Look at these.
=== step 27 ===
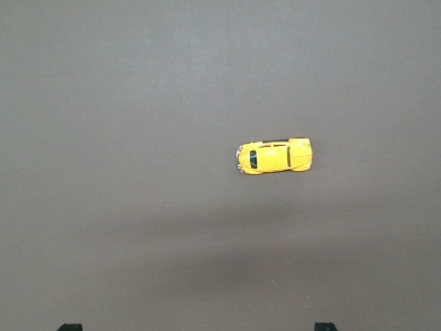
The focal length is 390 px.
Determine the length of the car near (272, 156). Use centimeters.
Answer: About 10.7 cm.
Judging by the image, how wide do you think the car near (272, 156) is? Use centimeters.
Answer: About 4.3 cm.
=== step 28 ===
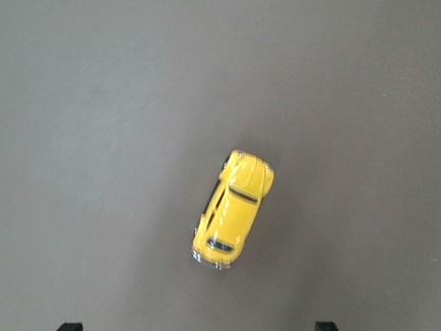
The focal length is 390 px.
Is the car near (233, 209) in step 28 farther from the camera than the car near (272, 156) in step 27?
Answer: No.
